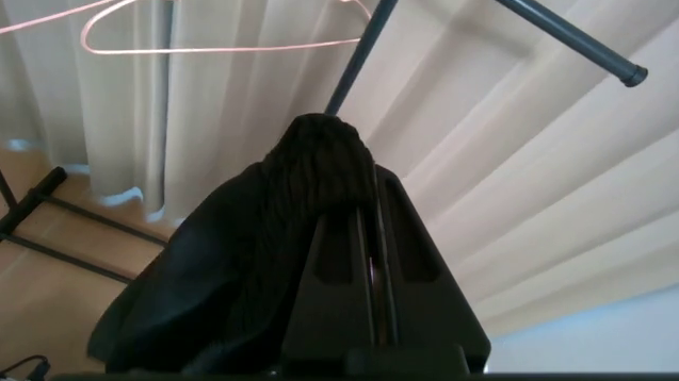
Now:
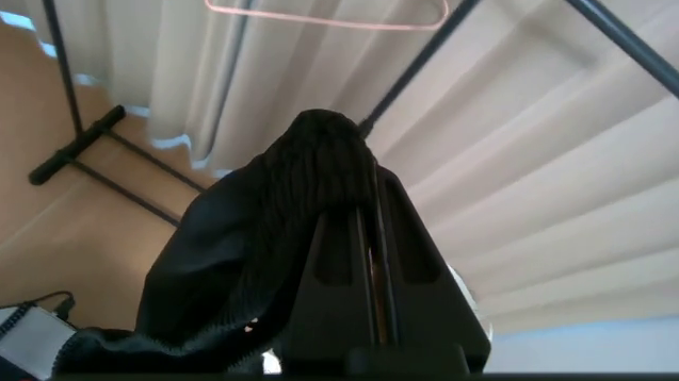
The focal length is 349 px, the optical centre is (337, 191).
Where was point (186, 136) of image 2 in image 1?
[136, 189]
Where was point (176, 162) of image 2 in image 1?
[129, 218]
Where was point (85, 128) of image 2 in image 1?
[19, 199]
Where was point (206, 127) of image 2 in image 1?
[152, 177]
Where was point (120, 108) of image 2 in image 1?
[60, 169]
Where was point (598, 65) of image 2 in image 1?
[535, 55]
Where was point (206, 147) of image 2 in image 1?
[157, 198]
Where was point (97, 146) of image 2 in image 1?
[36, 216]
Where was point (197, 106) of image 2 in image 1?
[141, 156]
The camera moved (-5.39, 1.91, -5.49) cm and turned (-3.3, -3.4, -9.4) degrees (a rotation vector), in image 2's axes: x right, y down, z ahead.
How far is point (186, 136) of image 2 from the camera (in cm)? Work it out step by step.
Match in image 1: (136, 189)
Lens distortion: small
Corrected for the turn = (136, 189) rotated by (3.3, 3.4, 9.4) degrees = (166, 139)
Shift in x = 166 − 186 = -20 px
Pixels from centre = 166 − 337 = -171 px
Depth = (focal length × move right − pixels from centre × move ahead) / shift = (349 × (-5.39) − (-171) × (-5.49)) / (-20) = (-1881.11 − 938.79) / (-20) = -2819.9 / (-20) = 141.0 cm
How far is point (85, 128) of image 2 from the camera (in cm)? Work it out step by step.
Match in image 1: (19, 199)
Lens distortion: too large to triangulate
Depth ≈ 126.8 cm
